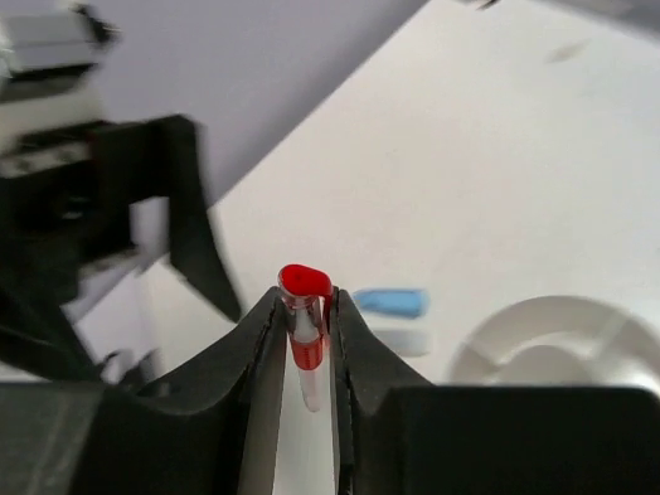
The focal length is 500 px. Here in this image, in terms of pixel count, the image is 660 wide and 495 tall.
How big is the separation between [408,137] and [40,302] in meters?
0.491

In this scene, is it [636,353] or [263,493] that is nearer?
[263,493]

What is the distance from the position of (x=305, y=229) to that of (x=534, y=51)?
1.154 feet

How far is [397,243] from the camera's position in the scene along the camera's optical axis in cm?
55.6

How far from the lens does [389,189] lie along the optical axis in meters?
0.601

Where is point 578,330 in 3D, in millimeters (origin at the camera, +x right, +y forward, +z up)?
(173, 341, -58)

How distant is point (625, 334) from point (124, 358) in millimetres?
660

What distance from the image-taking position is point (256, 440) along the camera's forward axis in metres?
0.081

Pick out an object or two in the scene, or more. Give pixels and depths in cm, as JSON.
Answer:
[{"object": "round white tub", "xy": [557, 310], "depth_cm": 34.2}, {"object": "thin red pen", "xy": [306, 328], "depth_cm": 14.0}]

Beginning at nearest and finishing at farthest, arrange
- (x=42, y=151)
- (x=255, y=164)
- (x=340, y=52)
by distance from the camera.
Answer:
(x=42, y=151) → (x=340, y=52) → (x=255, y=164)

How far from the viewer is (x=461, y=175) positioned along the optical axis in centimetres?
54.9

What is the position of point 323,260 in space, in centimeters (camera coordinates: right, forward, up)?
(-0.8, 60.8, -1.5)

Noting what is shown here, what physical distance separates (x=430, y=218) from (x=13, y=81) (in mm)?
421

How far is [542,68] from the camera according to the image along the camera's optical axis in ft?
1.828

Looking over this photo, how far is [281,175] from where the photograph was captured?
0.736m

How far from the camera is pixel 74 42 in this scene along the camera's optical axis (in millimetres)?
212

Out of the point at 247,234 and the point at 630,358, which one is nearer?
the point at 630,358

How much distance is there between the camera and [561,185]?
0.477m
